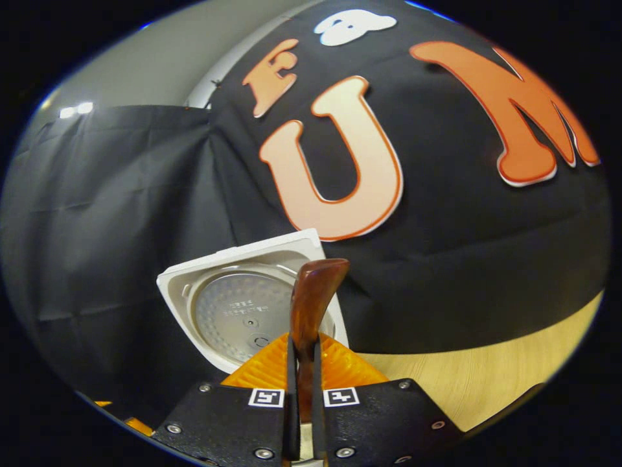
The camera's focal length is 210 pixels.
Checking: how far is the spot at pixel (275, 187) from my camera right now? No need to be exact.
Roughly 48 cm
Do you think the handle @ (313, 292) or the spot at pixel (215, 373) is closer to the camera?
The handle @ (313, 292)
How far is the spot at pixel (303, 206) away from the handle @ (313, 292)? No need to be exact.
Roughly 33 cm
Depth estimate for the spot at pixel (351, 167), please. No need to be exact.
Roughly 33 cm
